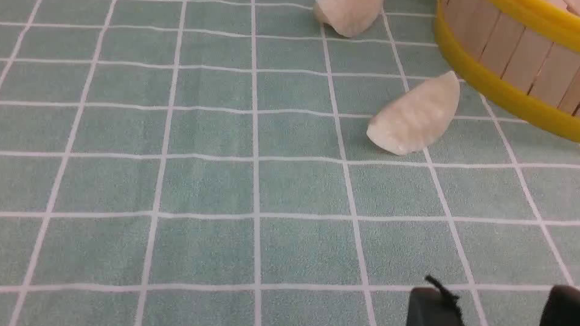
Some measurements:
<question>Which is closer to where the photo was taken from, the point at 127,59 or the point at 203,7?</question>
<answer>point at 127,59</answer>
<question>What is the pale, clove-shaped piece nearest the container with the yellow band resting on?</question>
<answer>It is resting on the checked cloth.</answer>
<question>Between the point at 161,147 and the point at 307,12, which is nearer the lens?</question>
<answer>point at 161,147</answer>
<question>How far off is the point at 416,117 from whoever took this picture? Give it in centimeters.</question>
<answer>31.3</answer>
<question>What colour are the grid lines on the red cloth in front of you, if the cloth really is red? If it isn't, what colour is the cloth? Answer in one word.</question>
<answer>Green</answer>
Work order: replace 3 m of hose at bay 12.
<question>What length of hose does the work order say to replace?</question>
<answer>The work order says to replace 3 m of hose.</answer>
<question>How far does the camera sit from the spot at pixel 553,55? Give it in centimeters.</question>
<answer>31.3</answer>
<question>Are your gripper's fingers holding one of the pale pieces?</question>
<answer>No, they aren't.</answer>
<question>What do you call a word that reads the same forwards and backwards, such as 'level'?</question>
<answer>A word that reads the same both ways is called a palindrome.</answer>
